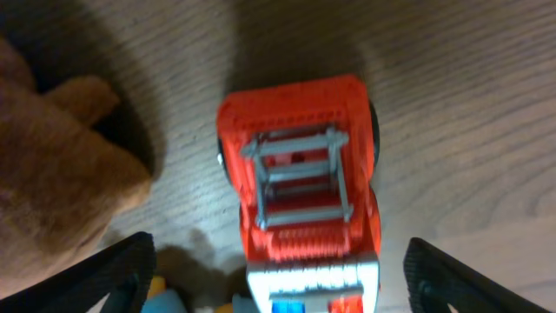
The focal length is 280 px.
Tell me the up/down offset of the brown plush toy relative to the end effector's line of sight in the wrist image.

Up by 0.8 in

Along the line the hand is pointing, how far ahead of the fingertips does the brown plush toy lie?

0.7 in

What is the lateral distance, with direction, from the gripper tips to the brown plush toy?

Left by 2.9 in

